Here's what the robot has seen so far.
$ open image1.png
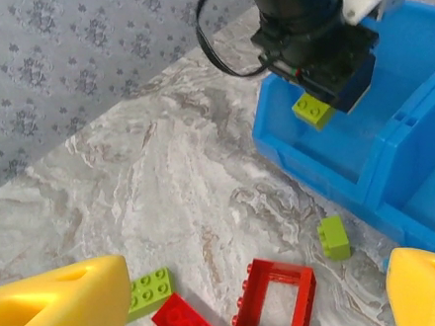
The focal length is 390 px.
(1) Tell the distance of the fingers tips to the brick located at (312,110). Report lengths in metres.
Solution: 0.280
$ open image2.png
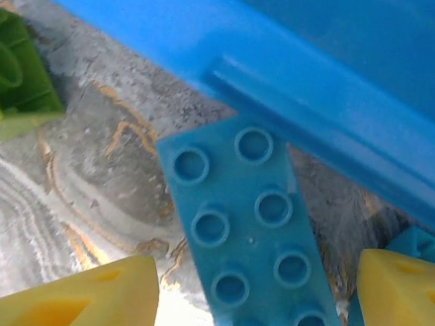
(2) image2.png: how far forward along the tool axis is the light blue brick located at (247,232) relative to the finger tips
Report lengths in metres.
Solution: 0.006
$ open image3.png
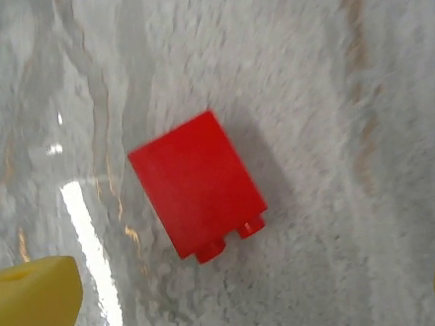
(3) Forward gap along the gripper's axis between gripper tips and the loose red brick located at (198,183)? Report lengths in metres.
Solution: 0.035
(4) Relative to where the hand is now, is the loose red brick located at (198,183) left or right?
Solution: left
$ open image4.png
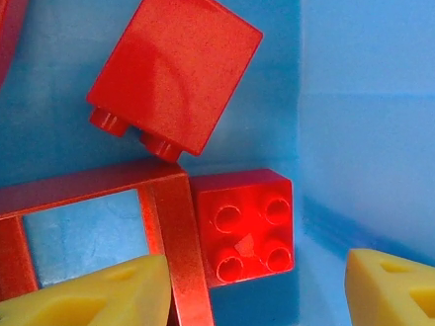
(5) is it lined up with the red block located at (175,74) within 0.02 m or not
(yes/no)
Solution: No.
